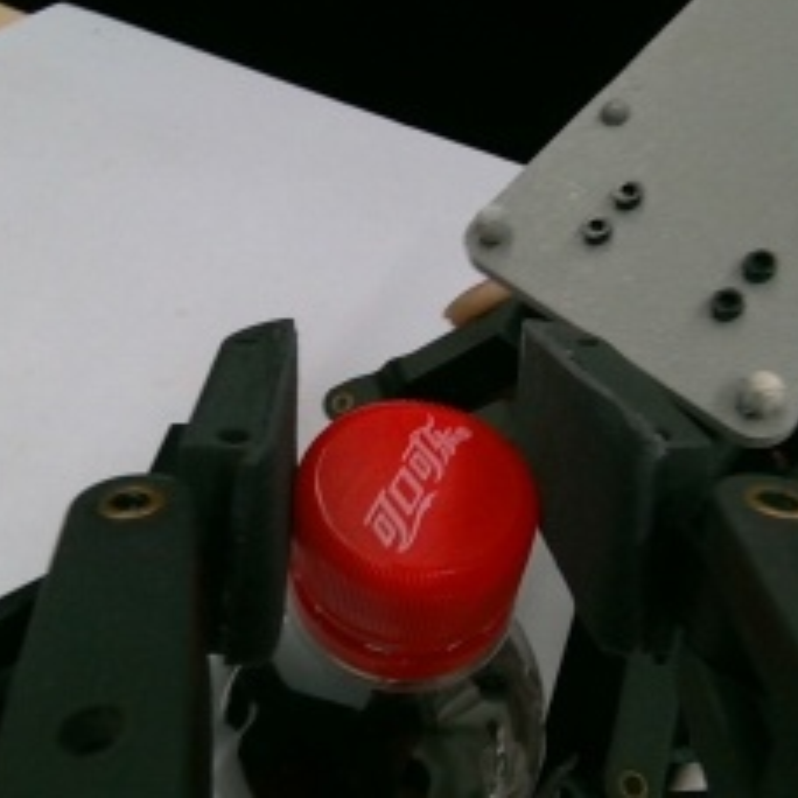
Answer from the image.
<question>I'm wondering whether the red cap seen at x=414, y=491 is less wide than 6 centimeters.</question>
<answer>yep</answer>
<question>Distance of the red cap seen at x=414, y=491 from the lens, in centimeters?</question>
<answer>approx. 10.2 centimeters</answer>
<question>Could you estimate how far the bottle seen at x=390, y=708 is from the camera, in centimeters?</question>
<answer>approx. 11.5 centimeters</answer>
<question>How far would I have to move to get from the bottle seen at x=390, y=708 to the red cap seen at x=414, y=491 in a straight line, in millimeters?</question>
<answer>approx. 38 millimeters</answer>
